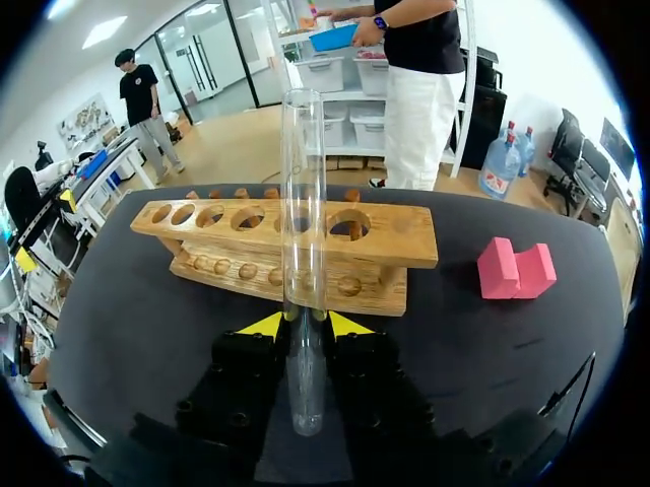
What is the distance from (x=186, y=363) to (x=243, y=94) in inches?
151.21

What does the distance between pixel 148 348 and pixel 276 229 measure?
202 millimetres

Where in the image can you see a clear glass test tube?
(302,203)

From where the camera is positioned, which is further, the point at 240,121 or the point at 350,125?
the point at 240,121

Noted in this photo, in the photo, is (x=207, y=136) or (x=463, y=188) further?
(x=207, y=136)

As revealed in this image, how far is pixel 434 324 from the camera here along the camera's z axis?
5.55 inches

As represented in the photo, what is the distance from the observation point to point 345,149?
1.394 meters

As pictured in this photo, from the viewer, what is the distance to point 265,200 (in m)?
0.130

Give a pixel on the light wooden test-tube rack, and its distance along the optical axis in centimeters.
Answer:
[204, 217], 13.4 centimeters

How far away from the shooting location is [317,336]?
9.4 centimetres

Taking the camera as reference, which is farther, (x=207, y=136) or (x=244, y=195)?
(x=207, y=136)

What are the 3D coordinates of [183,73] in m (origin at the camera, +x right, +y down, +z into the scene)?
(-2.366, -2.996, 2.525)

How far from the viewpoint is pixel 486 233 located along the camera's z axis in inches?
7.06

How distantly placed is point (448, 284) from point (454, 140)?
157.8 cm

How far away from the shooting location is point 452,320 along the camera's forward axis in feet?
0.455

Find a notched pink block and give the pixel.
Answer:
(517, 268)

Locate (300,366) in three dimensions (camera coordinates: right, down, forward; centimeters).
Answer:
(-0.6, 6.3, 9.0)

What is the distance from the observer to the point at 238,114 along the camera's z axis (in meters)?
2.908

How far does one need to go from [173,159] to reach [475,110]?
9.332 ft

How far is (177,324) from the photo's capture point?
172 mm
